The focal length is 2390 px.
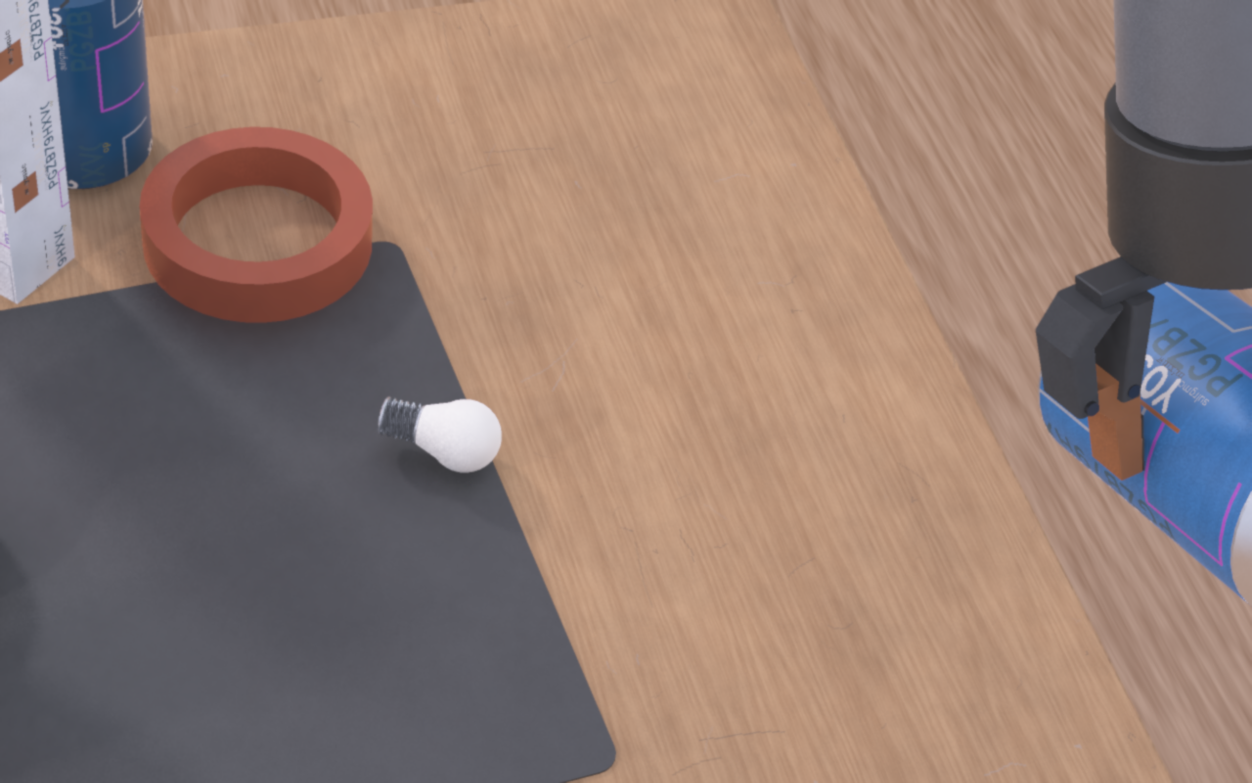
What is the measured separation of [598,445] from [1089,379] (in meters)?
0.357

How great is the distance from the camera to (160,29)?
2440 mm

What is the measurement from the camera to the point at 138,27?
1.067 m

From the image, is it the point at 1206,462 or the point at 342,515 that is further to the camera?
the point at 342,515

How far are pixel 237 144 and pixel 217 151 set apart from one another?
10 mm

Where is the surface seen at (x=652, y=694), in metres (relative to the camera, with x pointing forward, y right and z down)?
(0.948, 0.011, 0.120)

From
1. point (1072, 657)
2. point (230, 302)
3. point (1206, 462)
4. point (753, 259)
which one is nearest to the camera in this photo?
point (1206, 462)

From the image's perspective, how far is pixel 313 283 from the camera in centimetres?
105.8

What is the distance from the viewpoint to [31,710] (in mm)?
914

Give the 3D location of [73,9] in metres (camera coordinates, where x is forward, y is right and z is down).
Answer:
(1.030, -0.238, -0.164)

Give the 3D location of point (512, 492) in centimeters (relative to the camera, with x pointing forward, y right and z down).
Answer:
(101.2, -4.8, 4.3)

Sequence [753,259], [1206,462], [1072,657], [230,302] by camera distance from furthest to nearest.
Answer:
[753,259]
[230,302]
[1072,657]
[1206,462]

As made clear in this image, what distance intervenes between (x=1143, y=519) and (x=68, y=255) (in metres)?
1.264

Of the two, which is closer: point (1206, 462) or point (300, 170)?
point (1206, 462)

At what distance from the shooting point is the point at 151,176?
42.77 inches

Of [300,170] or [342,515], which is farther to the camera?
[300,170]

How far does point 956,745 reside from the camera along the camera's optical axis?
944 mm

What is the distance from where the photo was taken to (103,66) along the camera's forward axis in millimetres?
1059

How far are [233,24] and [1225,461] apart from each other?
1876mm

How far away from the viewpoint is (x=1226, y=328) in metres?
0.749

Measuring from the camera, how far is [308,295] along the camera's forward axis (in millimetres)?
1062

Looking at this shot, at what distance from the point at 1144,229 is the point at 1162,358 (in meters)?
0.066

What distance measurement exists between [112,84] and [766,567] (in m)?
0.364
